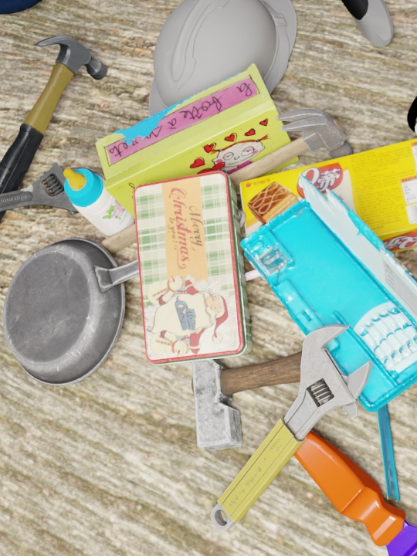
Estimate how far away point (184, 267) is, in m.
0.757
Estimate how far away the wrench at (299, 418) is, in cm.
70.7
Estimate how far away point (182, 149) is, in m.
0.828
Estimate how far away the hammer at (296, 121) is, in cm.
86.6
